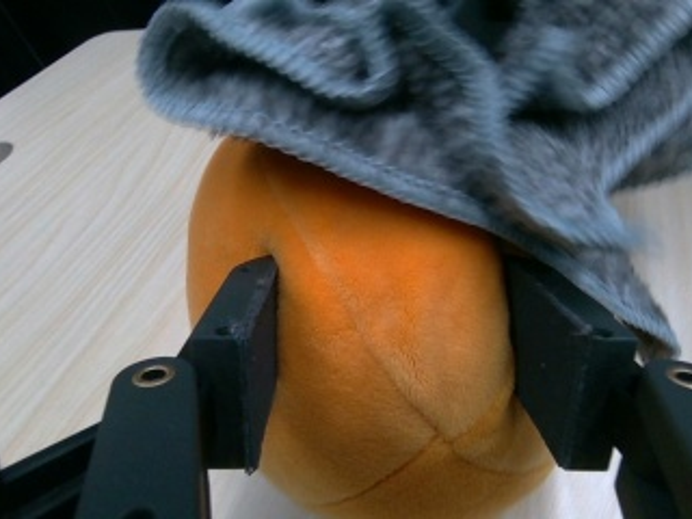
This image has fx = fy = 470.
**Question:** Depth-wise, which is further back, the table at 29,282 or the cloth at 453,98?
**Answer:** table

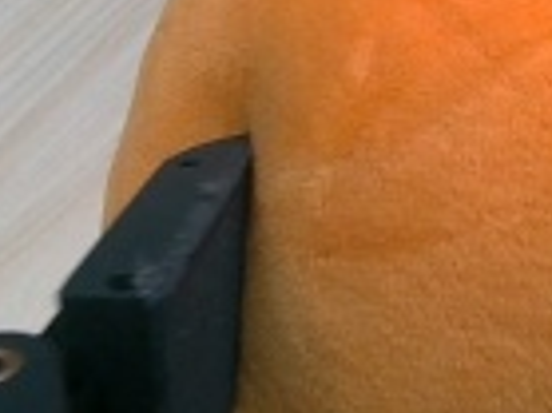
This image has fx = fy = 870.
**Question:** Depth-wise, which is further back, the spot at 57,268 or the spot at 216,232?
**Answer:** spot at 57,268

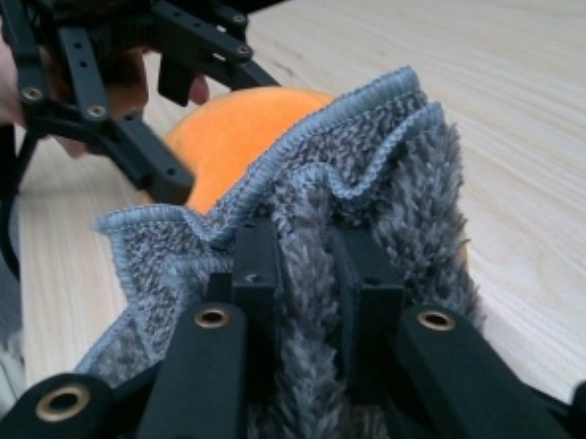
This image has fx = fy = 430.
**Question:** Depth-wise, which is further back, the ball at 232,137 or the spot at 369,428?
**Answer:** ball at 232,137

